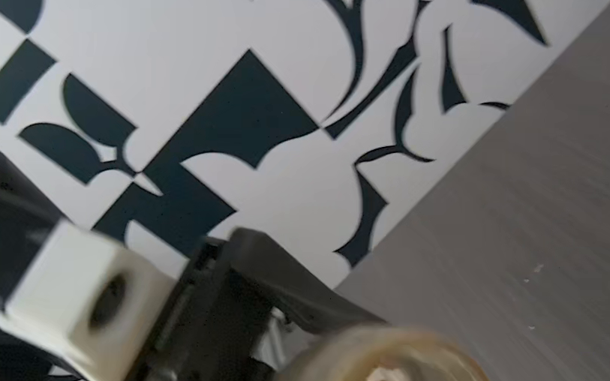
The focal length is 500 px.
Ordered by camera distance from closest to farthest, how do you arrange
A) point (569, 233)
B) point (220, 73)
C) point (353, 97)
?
point (569, 233)
point (220, 73)
point (353, 97)

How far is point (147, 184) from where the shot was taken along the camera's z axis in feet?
2.33

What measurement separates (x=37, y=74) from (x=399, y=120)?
1.470 feet

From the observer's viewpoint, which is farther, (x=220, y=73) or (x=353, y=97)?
(x=353, y=97)

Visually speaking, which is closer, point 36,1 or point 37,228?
point 37,228

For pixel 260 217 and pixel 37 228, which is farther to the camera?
pixel 260 217

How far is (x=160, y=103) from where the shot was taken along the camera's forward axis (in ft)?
2.23

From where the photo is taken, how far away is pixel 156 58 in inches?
26.01

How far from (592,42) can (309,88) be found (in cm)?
38.5

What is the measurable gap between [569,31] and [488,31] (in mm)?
144

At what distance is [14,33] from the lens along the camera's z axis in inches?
24.55

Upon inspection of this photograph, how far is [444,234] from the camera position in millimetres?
645

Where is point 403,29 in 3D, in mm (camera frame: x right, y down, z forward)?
(138, -200, 712)

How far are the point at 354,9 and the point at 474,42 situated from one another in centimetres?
18.6

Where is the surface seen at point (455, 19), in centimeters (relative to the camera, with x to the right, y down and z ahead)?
(21.4, -22.0, 72.1)

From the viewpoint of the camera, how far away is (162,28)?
651 millimetres

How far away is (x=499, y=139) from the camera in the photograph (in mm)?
681

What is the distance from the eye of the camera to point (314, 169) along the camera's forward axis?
75.2cm

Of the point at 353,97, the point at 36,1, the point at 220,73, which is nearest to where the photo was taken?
the point at 36,1

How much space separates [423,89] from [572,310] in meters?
0.40

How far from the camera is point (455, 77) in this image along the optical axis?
75.1 cm

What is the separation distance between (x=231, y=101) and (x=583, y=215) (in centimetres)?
44.9

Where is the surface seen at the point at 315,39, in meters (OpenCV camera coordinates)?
(0.019, -0.177, 0.692)
